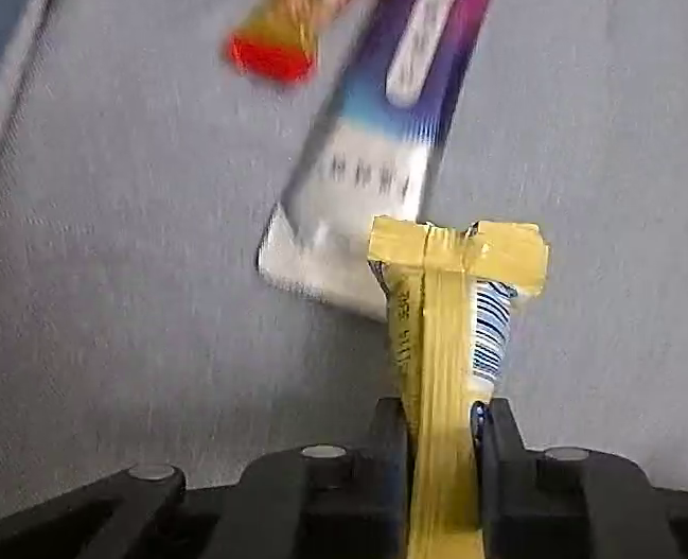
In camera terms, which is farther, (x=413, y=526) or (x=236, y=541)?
(x=413, y=526)

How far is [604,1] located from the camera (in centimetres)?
25.7

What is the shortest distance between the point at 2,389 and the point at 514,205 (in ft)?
0.49

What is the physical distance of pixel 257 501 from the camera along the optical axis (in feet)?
0.29

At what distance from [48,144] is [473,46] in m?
0.13

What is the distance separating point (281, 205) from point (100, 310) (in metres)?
0.06

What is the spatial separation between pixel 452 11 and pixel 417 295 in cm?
12.0

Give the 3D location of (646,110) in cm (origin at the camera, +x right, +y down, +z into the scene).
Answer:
(9.9, -5.6, 24.3)

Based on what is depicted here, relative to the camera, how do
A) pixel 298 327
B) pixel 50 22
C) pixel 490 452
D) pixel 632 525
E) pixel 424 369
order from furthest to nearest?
pixel 50 22 → pixel 298 327 → pixel 424 369 → pixel 490 452 → pixel 632 525

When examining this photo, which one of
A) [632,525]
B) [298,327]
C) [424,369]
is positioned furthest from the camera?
[298,327]

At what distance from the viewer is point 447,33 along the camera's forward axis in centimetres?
23.2

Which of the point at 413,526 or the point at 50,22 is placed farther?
the point at 50,22

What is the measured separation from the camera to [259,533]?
0.08 m

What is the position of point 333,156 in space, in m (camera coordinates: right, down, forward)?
(-0.003, -0.033, 0.214)

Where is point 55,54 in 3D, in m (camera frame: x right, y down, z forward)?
(-0.090, -0.067, 0.225)

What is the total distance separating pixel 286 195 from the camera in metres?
0.21

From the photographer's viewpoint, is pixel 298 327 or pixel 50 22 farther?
pixel 50 22

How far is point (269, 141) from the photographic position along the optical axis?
0.22 m

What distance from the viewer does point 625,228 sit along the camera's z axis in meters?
0.23

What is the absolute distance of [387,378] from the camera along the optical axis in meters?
0.20

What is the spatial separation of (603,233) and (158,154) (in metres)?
0.13

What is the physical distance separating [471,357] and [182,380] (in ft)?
0.27

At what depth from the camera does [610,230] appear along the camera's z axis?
0.22 m
